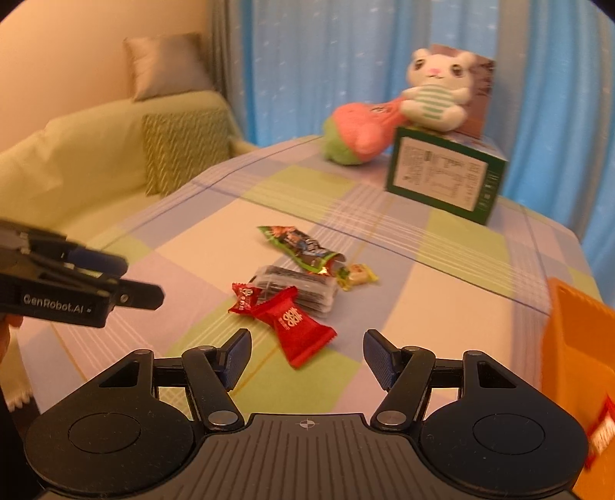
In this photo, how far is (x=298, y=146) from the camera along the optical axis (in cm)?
67.9

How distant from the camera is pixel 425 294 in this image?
30.6cm

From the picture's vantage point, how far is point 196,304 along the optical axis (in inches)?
10.98

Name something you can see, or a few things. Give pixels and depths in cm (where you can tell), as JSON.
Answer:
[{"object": "small red packet", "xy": [243, 298], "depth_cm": 26.7}, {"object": "large red packet", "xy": [298, 327], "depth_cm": 23.8}, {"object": "orange bin", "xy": [577, 365]}, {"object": "green box", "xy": [446, 178], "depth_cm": 43.1}, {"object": "small yellow candy", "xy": [357, 275], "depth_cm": 31.0}]

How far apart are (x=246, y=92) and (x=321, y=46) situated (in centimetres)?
53.5

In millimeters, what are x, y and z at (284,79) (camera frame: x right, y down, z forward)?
(-97, -804, 1056)

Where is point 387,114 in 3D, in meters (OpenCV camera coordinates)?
(0.171, -0.320, 0.534)

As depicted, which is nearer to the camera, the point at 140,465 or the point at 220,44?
the point at 140,465

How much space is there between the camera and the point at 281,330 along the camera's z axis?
239mm

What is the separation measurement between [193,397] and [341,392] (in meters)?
0.17

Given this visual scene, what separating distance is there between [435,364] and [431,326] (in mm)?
208

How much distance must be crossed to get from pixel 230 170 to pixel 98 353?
42.4cm

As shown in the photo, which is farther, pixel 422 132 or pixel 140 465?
pixel 422 132

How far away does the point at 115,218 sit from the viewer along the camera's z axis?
3.313ft

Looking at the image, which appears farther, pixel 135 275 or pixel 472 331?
pixel 135 275

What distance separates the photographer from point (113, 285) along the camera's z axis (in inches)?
5.47

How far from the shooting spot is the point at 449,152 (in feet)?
1.33

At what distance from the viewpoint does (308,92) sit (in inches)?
39.40
